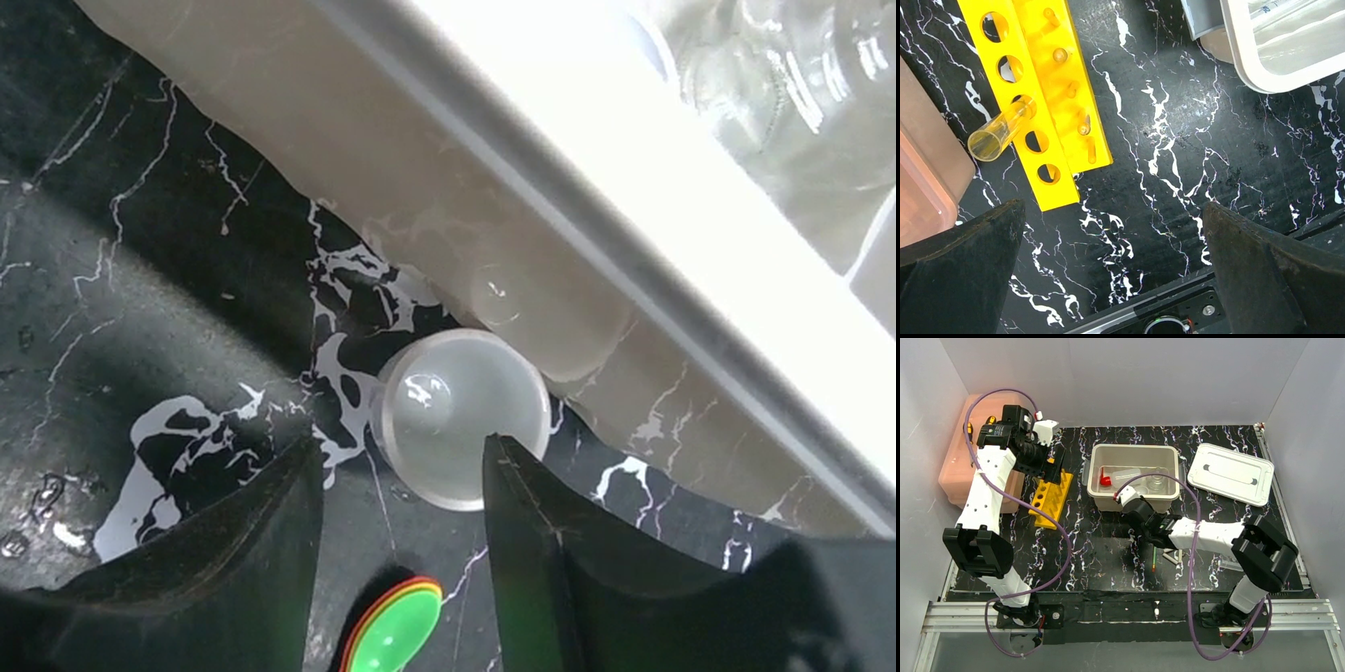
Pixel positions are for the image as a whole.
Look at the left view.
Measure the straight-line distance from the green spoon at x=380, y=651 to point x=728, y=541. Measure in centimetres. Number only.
13.9
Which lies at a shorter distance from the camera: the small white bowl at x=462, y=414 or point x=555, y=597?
point x=555, y=597
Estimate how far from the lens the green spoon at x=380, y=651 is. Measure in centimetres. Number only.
19.4
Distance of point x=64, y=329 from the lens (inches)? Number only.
6.7
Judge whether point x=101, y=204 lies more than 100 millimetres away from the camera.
yes
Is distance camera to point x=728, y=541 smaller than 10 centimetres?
no
